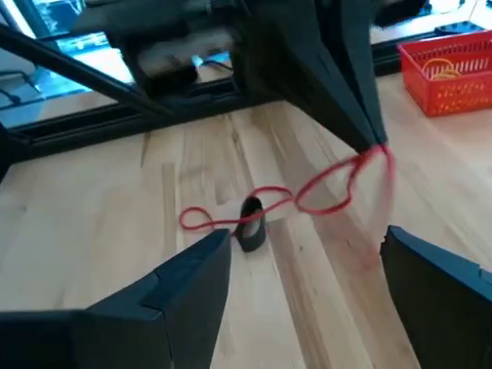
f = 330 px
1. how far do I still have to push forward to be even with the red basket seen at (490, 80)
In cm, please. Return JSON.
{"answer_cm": 30.3}
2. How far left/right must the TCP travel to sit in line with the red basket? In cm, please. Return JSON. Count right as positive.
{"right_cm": 23.3}
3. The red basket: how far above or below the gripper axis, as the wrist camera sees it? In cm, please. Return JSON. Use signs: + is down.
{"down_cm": -3.5}
